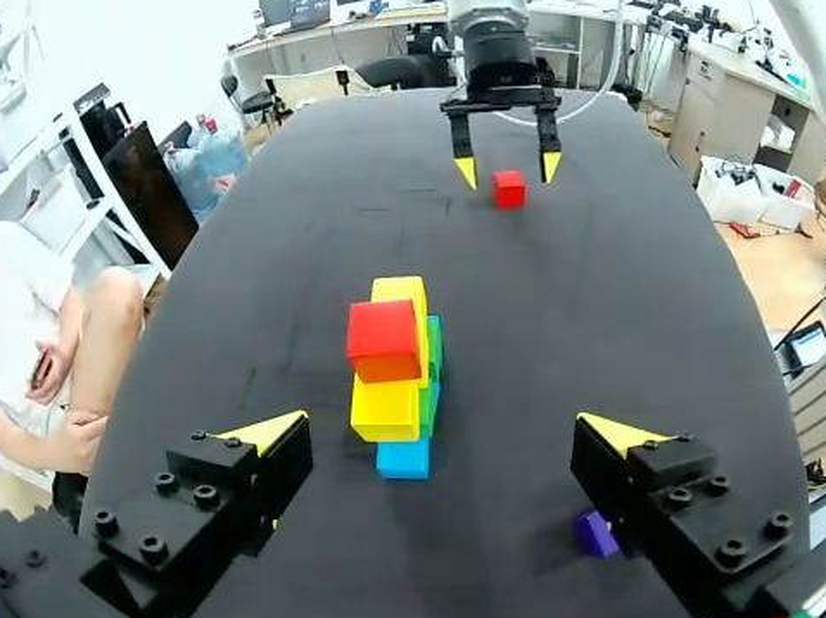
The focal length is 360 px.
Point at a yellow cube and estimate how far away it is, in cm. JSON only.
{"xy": [382, 408], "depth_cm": 16.7}
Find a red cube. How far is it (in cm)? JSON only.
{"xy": [382, 346], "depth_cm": 15.8}
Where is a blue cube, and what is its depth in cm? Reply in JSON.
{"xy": [401, 460], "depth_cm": 20.5}
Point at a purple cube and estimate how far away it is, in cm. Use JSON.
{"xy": [593, 532], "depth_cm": 16.4}
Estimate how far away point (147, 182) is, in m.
1.265
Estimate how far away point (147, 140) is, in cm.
120.9
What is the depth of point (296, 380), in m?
0.278
